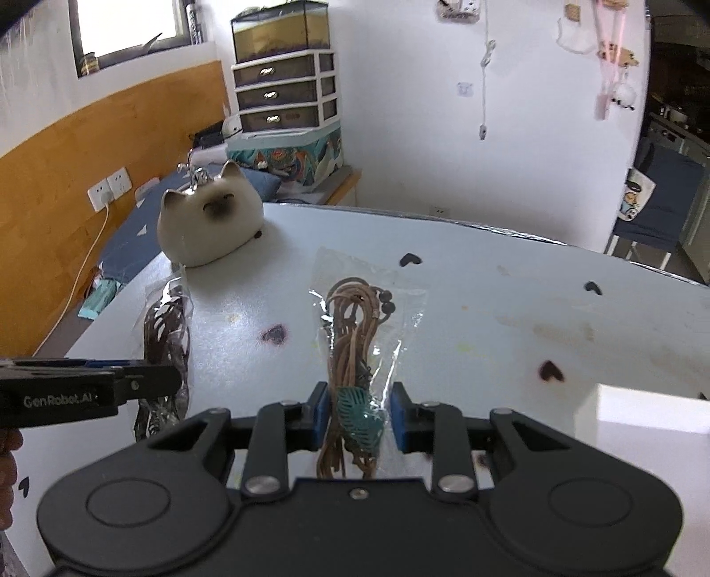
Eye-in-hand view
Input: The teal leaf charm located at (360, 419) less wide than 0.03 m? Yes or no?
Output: yes
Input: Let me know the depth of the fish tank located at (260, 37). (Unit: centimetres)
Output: about 82.6 cm
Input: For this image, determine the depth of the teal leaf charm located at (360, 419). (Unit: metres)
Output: about 0.128 m
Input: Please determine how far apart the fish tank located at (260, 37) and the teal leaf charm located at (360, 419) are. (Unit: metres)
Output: about 1.272 m
